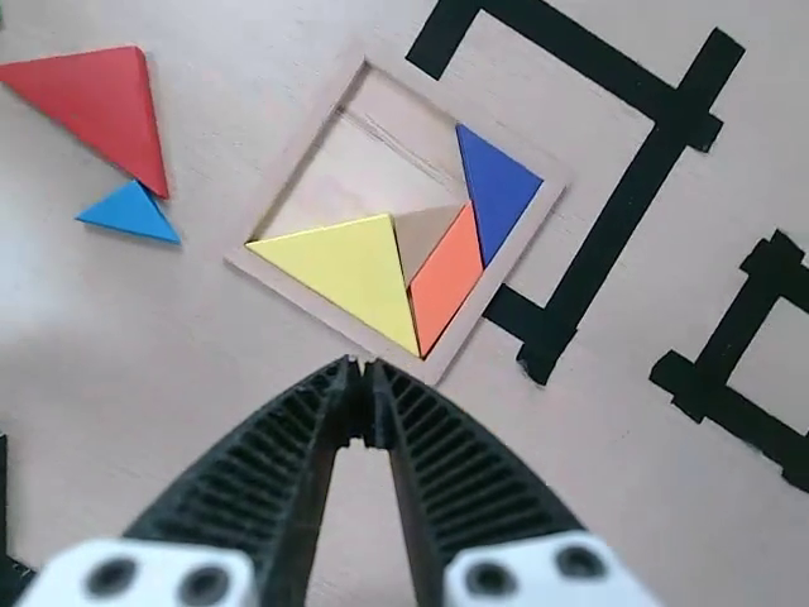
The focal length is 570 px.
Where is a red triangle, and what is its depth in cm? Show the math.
Location: (103, 106)
Edges: (78, 139), (142, 52)
Span in the image = √((142 - 78)² + (139 - 52)²) = 108 px
True span ≈ 5.1 cm
Distance from the camera = focal length × true span / span in the image = 570 × 5.1 / 108 = 26.9 cm
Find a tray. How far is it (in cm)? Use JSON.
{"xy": [300, 154], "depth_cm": 27.8}
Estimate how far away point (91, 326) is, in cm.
27.6
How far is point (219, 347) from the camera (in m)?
0.279
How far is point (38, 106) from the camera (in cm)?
26.9
